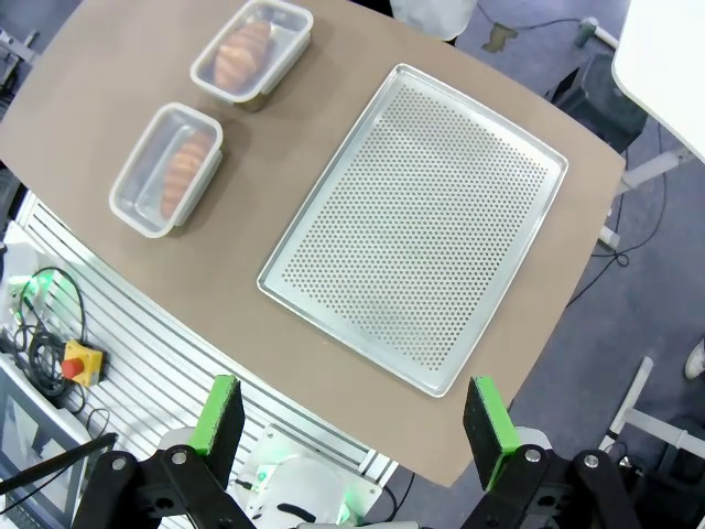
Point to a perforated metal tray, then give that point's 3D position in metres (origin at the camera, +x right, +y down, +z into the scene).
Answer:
(418, 220), at (0.091, -0.070, 0.553)

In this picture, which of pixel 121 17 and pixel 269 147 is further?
pixel 121 17

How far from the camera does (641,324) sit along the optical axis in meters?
1.366

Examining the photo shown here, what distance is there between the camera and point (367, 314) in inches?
21.56

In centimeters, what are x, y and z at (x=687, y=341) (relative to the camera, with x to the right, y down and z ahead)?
(152.0, 31.7, 133.8)

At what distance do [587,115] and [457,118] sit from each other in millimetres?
827

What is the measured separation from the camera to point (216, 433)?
10.6 centimetres

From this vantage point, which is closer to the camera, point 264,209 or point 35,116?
point 264,209

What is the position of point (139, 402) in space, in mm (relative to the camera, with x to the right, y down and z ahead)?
(-433, 267, 702)

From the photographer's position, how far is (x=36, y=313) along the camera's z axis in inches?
27.96

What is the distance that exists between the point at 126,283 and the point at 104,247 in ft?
0.504

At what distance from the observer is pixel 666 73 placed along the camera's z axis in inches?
21.44

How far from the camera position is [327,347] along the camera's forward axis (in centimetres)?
55.0

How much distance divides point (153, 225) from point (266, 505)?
44.8 centimetres

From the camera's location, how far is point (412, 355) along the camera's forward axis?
21.23 inches

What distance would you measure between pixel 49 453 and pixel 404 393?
0.816 m

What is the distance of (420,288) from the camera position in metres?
0.546

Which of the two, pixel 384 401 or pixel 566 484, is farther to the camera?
pixel 384 401
